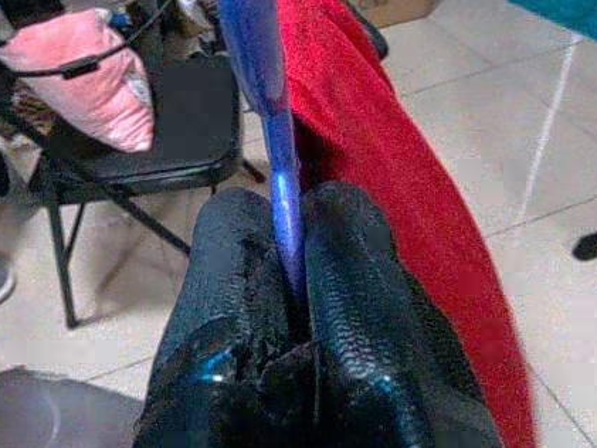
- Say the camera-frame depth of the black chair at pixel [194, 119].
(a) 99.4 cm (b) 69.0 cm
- (a)
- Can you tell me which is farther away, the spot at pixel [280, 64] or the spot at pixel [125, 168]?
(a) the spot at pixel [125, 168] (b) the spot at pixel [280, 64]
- (a)
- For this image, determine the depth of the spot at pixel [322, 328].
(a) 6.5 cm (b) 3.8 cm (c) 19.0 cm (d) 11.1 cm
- (a)
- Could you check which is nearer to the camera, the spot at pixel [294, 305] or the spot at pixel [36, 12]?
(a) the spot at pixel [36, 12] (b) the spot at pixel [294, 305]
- (b)
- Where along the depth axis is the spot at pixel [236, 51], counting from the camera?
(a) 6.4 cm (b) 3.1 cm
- (a)
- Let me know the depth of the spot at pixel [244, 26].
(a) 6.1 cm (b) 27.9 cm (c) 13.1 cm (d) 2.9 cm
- (a)
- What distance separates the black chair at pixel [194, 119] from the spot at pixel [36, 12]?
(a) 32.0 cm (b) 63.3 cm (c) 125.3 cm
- (b)
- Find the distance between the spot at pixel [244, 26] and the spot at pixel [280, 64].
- 0.7 cm
